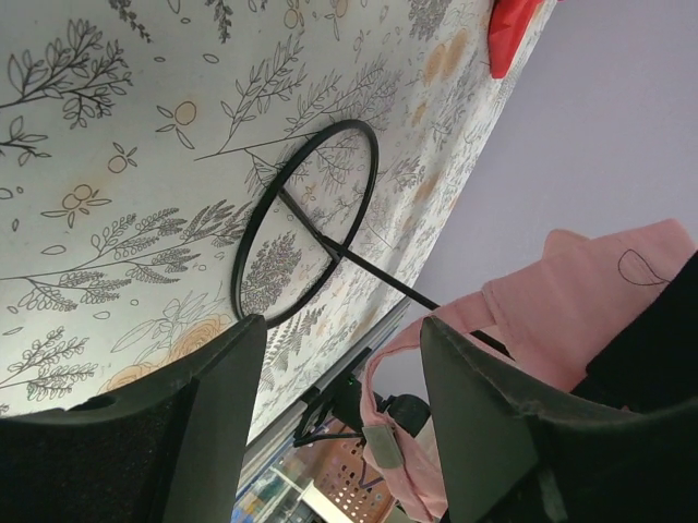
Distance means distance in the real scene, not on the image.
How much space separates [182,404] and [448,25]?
30.5 centimetres

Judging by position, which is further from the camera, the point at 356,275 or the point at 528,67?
the point at 528,67

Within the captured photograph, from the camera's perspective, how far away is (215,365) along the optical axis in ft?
0.318

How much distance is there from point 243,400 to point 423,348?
61mm

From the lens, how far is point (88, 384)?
0.162m

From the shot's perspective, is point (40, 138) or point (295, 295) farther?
point (295, 295)

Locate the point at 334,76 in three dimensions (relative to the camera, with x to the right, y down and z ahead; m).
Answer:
(-0.008, -0.091, 0.201)

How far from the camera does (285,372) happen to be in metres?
0.377

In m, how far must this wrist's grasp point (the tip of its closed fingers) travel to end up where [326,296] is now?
0.221

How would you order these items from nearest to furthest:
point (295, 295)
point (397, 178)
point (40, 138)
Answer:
1. point (40, 138)
2. point (295, 295)
3. point (397, 178)

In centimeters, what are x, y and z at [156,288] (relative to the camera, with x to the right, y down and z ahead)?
(-7.8, 0.8, 16.9)

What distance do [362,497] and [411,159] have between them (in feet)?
2.675

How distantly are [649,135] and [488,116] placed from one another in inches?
10.21

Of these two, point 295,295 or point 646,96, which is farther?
point 646,96

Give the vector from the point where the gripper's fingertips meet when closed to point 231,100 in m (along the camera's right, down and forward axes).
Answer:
(-0.039, -0.079, 0.002)

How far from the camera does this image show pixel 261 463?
473 mm

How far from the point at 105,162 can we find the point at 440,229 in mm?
653

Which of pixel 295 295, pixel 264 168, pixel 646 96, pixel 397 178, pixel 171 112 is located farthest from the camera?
pixel 646 96

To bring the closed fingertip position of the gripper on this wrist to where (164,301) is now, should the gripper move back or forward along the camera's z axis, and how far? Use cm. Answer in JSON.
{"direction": "forward", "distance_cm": 2.8}

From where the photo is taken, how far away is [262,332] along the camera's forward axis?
0.146 m

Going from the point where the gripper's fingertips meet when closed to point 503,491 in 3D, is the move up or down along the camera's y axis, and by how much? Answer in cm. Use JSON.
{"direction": "down", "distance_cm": 2.0}

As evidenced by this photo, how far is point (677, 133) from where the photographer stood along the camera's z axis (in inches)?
24.24

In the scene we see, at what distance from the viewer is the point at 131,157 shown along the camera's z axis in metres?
0.127

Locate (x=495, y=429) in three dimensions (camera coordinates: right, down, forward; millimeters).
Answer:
(26, 29, 76)

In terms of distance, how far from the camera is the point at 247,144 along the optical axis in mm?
171

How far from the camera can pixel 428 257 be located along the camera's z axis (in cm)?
82.9

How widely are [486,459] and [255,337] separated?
81 millimetres
